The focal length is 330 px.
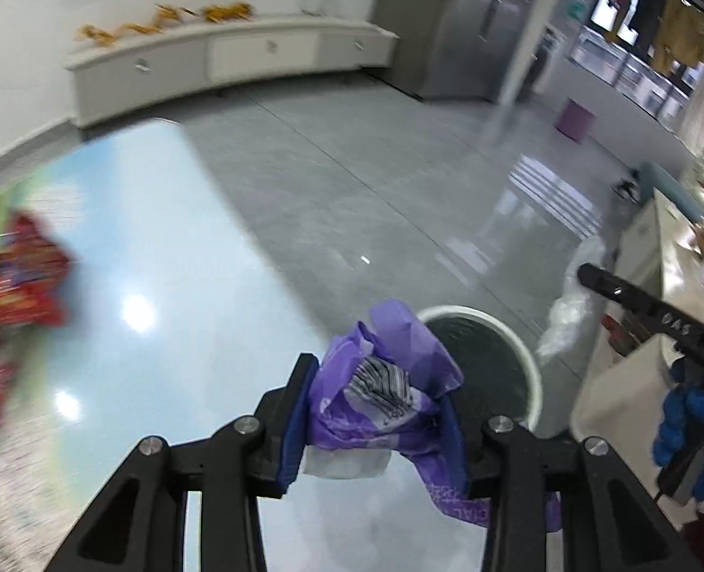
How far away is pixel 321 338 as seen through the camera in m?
0.217

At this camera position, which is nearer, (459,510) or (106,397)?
(459,510)

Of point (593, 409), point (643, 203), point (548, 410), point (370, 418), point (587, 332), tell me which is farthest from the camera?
point (643, 203)

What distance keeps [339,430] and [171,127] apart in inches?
16.11

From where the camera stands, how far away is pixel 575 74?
8.247ft

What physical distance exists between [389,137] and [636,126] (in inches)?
125.02

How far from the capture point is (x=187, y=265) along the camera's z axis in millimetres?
230

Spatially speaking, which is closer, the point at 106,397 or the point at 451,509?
the point at 451,509

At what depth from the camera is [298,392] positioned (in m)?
0.092

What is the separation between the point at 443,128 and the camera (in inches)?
64.91

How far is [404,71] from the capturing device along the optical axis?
1781 mm

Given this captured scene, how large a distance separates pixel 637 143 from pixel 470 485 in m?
4.143

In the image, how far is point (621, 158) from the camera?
8.506 ft

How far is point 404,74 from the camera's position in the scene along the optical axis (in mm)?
1788

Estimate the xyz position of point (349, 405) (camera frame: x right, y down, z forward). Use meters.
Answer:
(-0.001, 0.034, 0.091)

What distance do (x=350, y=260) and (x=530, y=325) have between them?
1.870 feet

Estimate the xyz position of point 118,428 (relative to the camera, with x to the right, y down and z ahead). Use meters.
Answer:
(-0.142, 0.086, 0.150)

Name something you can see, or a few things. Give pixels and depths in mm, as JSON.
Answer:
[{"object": "bin", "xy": [528, 371], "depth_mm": 473}, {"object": "purple wrapper", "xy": [379, 398], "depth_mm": 90}, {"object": "table", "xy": [174, 245], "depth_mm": 238}]
